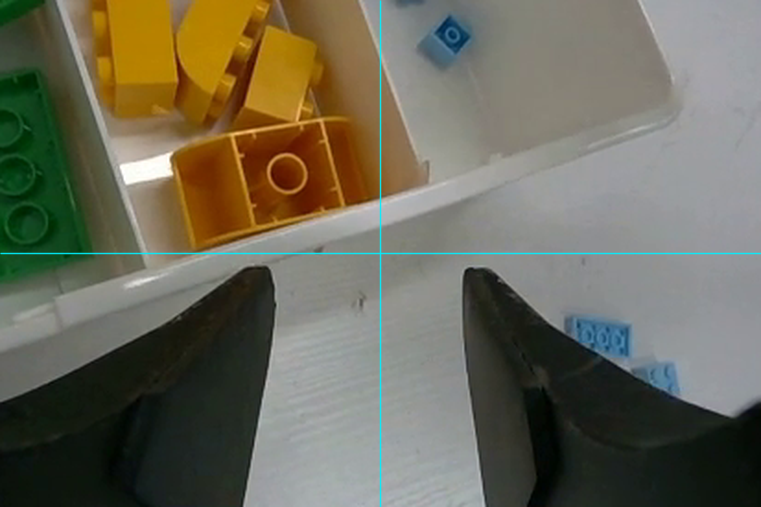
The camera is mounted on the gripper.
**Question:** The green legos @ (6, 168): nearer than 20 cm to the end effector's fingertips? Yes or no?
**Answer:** Yes

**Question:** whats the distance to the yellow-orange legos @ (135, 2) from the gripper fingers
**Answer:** 14.0 cm

